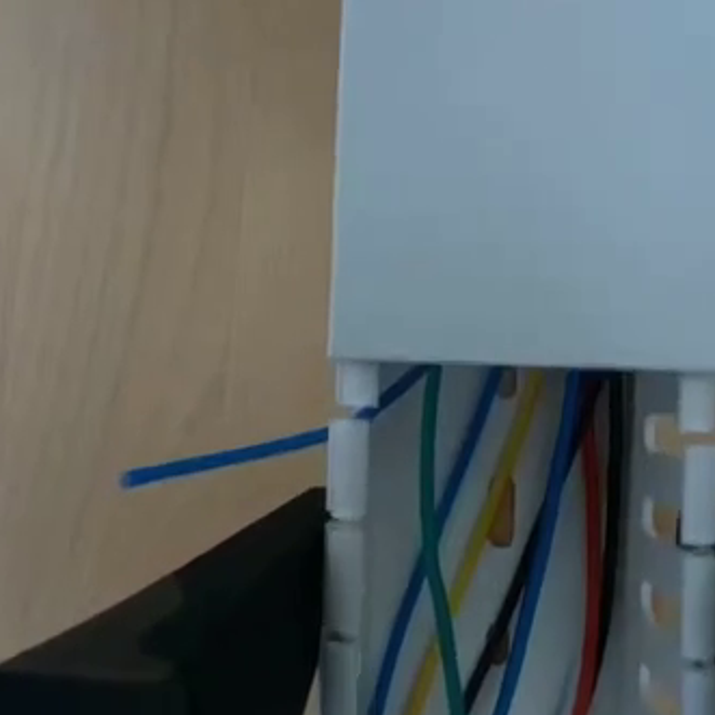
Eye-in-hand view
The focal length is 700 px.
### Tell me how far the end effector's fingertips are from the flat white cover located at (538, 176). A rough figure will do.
From the fingertips, the distance to the flat white cover located at (538, 176) comes to 5 cm.

